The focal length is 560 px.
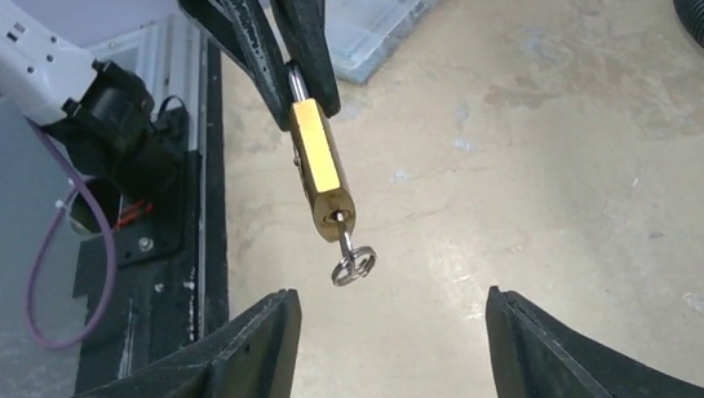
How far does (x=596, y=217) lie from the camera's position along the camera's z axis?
18.10 inches

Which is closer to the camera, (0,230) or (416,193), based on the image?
(416,193)

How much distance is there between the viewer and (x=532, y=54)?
0.577 metres

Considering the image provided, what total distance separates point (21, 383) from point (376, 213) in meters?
0.359

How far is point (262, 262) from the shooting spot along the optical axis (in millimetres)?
541

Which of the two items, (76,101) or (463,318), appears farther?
(76,101)

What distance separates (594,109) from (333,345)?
326 mm

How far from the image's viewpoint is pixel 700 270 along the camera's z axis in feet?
1.344

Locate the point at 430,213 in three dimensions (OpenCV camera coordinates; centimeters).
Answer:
(7.3, 1.3, 51.3)

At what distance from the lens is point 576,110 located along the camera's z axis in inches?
20.55

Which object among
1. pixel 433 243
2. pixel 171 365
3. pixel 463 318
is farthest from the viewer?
pixel 433 243

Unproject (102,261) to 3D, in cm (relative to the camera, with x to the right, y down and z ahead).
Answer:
(-24.9, 6.3, 59.0)

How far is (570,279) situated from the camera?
43.9cm

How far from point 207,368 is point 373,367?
38.0 cm

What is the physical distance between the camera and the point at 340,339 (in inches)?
18.71

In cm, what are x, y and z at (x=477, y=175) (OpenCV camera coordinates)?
(11.8, -2.2, 51.9)

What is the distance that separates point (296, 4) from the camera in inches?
6.84

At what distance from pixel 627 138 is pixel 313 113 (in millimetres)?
417

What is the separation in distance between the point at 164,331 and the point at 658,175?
461mm

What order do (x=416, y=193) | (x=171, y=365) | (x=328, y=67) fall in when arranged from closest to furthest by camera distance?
(x=171, y=365), (x=328, y=67), (x=416, y=193)

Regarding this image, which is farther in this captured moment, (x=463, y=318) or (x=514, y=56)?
(x=514, y=56)

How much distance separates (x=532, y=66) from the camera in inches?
22.37

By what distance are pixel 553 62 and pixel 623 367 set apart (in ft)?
1.746
